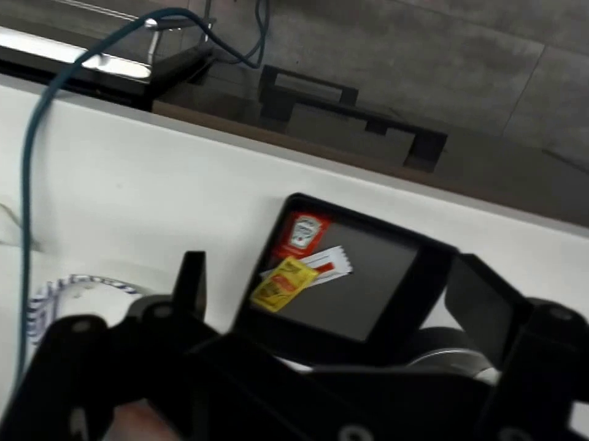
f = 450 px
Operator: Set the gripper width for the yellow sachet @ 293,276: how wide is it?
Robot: 3.7 cm
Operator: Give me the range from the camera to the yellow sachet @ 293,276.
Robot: 46.1 cm
